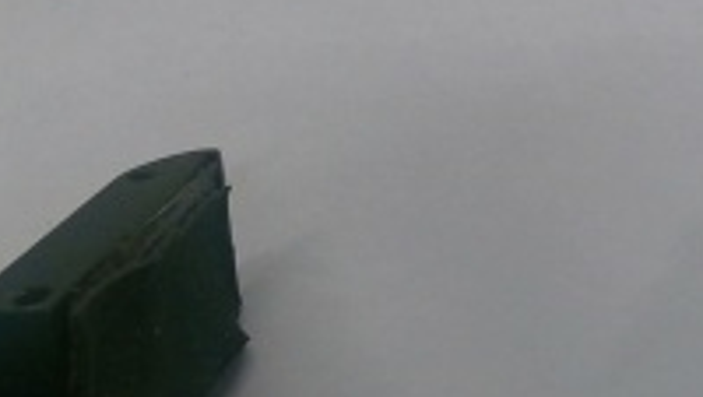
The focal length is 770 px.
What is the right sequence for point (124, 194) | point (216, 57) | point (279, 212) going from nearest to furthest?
point (124, 194), point (279, 212), point (216, 57)

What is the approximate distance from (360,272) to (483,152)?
2.8 centimetres

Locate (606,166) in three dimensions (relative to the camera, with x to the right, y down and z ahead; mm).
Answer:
(39, -5, 114)

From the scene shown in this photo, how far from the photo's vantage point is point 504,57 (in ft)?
0.423

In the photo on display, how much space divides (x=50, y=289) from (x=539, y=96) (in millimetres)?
83

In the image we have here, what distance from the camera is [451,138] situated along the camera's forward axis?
12.0 cm

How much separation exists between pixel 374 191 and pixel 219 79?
3.5 cm

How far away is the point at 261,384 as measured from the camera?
0.329 ft

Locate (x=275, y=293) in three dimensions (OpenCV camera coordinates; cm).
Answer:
(-1.0, 1.3, 10.8)

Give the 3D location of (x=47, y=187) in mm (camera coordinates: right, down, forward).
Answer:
(-44, -2, 123)

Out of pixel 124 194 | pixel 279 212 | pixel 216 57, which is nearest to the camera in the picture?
pixel 124 194

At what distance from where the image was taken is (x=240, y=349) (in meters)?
0.104

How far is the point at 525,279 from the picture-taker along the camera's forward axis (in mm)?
104

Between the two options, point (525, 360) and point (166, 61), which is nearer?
point (525, 360)

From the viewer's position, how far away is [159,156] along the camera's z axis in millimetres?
119

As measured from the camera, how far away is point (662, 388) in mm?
93

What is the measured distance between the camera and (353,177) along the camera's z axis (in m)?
0.118

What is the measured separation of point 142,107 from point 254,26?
0.96 inches

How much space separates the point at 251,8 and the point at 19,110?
0.041 meters

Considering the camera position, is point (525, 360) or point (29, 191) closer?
point (525, 360)

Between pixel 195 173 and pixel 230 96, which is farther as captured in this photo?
pixel 230 96

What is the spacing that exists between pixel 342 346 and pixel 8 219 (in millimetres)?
54

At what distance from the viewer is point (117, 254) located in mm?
73
